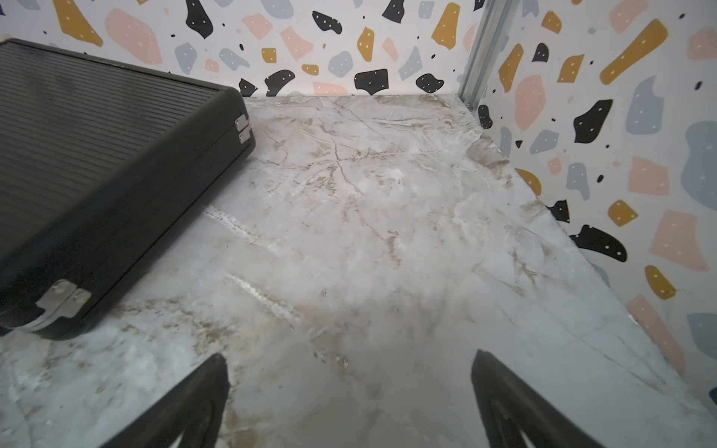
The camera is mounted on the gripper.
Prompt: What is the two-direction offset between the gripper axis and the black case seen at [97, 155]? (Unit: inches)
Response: 6.8in left, 2.0in up

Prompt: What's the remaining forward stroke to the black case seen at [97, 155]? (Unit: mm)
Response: 105mm

